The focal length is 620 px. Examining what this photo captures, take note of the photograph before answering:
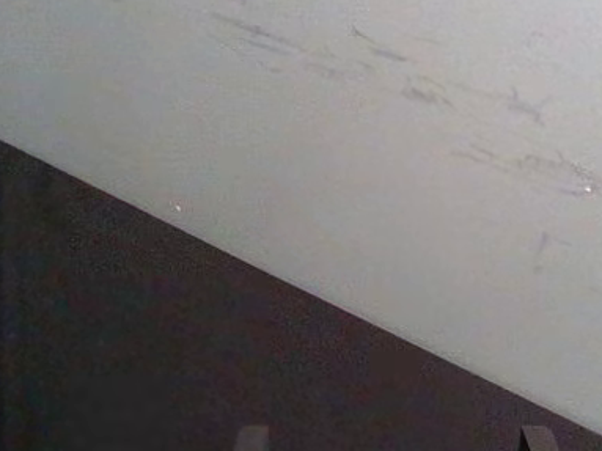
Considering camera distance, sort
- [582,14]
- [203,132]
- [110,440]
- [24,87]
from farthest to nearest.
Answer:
[24,87]
[203,132]
[582,14]
[110,440]

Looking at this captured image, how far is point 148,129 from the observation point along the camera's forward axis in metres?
0.474

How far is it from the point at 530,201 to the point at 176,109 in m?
0.256

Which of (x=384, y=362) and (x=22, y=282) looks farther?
(x=384, y=362)

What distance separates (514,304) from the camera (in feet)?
1.335

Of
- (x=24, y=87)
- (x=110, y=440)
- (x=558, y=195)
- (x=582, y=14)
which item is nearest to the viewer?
(x=110, y=440)

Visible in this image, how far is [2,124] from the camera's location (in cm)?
52.6

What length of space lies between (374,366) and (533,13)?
0.774ft

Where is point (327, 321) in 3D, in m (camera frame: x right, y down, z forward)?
(0.019, 0.066, 0.425)

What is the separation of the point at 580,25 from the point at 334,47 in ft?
0.491

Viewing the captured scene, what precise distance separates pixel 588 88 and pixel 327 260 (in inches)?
8.21

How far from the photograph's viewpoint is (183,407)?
0.327 m

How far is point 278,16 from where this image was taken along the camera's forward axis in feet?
1.341

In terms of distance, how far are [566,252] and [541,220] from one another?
2.7 cm

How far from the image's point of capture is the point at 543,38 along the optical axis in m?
0.350

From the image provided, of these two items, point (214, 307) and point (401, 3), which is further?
point (214, 307)

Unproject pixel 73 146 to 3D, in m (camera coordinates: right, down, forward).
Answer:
(-0.176, -0.061, 0.506)

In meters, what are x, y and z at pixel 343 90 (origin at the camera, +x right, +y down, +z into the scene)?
(0.028, -0.088, 0.407)

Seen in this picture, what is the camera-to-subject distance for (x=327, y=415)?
1.147 feet

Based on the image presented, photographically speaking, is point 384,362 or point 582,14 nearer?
point 582,14

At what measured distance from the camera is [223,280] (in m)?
0.432

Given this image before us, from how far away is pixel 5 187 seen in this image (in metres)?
0.454

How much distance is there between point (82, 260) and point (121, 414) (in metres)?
0.129
